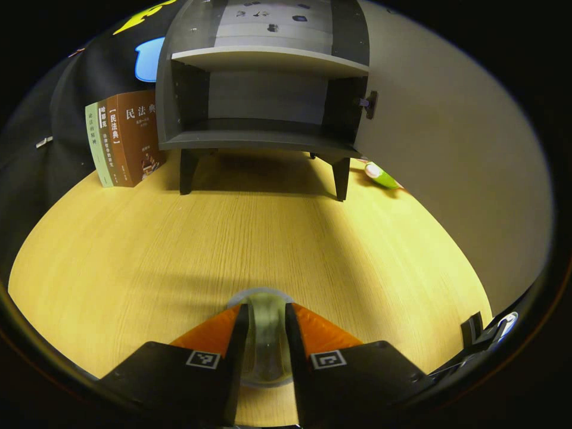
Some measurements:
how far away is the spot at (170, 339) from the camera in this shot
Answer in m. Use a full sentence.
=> The image puts the spot at (170, 339) at a depth of 0.123 metres.
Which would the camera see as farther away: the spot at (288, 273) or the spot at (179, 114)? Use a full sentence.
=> Comparing the spot at (179, 114) and the spot at (288, 273), the more distant object is the spot at (179, 114).
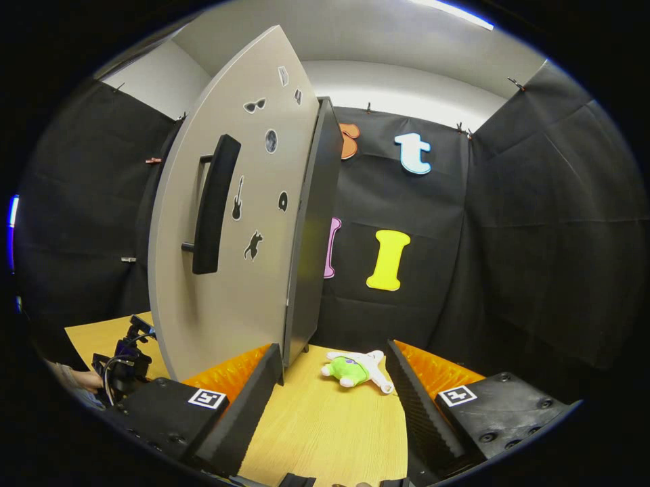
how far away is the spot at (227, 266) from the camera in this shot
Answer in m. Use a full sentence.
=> The image puts the spot at (227, 266) at a depth of 0.257 metres.
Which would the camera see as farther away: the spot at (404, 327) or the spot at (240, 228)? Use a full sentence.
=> Comparing the spot at (240, 228) and the spot at (404, 327), the more distant object is the spot at (404, 327).
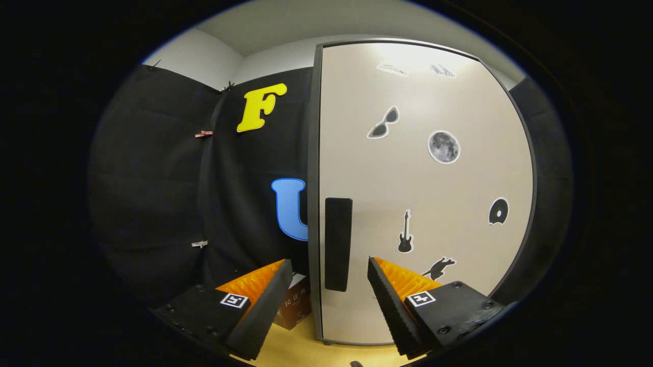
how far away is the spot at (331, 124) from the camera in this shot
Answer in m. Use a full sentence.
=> The image puts the spot at (331, 124) at a depth of 0.207 metres.
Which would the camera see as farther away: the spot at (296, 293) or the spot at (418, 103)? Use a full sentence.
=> Comparing the spot at (418, 103) and the spot at (296, 293), the more distant object is the spot at (296, 293).
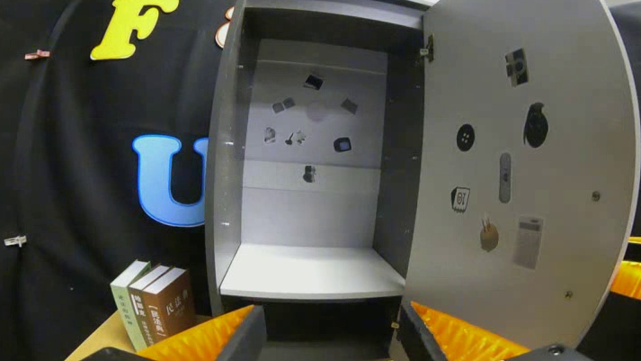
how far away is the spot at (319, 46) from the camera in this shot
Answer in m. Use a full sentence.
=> The image puts the spot at (319, 46) at a depth of 0.732 metres.
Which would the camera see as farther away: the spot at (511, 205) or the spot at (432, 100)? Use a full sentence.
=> Comparing the spot at (432, 100) and the spot at (511, 205), the more distant object is the spot at (432, 100).
